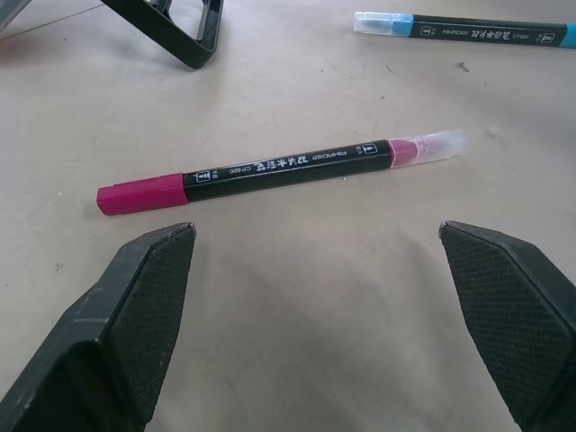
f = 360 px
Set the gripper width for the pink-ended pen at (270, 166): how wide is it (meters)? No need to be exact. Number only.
0.01
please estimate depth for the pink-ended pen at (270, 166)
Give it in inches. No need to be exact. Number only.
5
